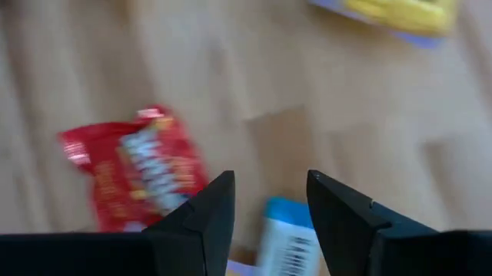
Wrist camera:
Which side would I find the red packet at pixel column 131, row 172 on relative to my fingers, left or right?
left
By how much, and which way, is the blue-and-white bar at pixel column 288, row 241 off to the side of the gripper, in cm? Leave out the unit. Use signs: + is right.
0.9
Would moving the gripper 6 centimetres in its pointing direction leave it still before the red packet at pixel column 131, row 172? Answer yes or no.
No.
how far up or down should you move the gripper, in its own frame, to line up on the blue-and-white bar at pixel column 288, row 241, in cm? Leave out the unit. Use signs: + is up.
-4.2
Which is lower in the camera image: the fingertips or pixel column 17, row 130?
The fingertips.
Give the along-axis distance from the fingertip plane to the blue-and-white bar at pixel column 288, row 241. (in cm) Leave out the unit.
0.9
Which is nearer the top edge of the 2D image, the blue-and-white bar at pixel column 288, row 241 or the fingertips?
The fingertips.
